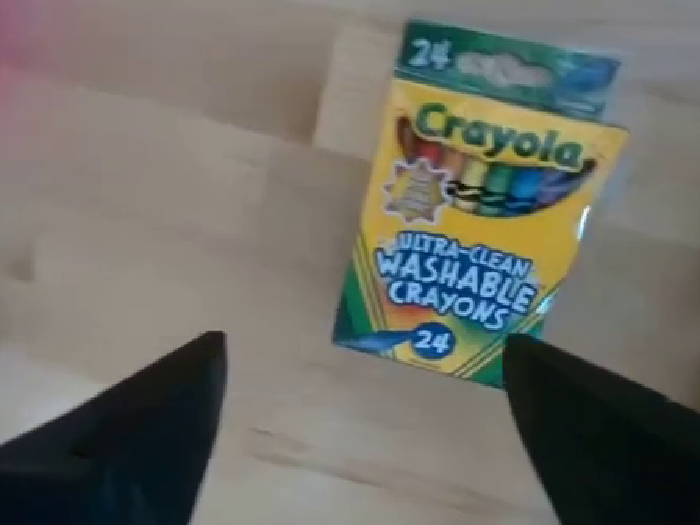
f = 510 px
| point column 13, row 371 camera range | 25.9 cm |
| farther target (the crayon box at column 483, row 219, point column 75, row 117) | Point column 75, row 117 |
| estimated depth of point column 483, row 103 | 15.2 cm |
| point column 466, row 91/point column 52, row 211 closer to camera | Point column 466, row 91 |
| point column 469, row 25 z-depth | 17.1 cm |
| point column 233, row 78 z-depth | 18.7 cm |
